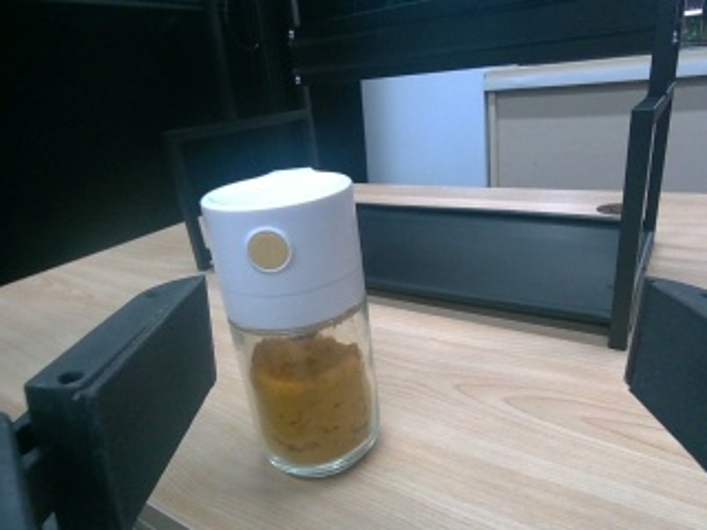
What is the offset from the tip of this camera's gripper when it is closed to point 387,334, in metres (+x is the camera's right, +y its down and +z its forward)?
(0.008, 0.038, 0.197)

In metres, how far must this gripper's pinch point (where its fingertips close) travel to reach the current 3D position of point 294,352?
0.077

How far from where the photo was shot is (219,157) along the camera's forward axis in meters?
0.472

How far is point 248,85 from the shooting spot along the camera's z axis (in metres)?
1.679

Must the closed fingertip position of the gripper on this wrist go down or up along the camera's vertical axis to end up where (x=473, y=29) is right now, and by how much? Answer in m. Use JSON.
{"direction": "up", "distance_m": 0.218}

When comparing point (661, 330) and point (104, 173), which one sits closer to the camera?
point (661, 330)

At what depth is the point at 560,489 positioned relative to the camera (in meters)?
0.181

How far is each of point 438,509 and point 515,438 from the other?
0.168 feet

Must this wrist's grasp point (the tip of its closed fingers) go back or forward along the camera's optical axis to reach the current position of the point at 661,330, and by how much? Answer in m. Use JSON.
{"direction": "back", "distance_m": 0.026}

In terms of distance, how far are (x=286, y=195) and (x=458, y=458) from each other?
0.431ft

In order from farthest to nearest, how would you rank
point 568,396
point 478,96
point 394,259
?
point 478,96 > point 394,259 > point 568,396

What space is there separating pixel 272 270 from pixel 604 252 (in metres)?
0.310

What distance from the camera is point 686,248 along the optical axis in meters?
0.380

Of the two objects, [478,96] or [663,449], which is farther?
[478,96]

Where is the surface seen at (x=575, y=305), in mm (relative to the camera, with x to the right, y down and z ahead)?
(140, 26, 297)

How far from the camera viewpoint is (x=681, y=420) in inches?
3.19

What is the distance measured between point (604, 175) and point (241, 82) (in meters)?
1.252

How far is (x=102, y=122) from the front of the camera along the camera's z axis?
1343 millimetres

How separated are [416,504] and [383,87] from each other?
5.994 ft

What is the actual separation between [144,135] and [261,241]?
146.6 cm

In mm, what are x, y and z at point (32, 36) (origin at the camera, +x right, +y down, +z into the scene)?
(-762, -544, 1172)

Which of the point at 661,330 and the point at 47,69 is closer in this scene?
the point at 661,330

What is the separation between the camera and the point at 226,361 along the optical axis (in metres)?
0.305

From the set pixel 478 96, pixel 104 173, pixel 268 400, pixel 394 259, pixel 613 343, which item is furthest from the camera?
pixel 478 96

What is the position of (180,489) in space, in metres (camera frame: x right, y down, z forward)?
(-0.074, 0.096, 0.208)

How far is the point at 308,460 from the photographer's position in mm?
193

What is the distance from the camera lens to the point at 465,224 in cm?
47.5
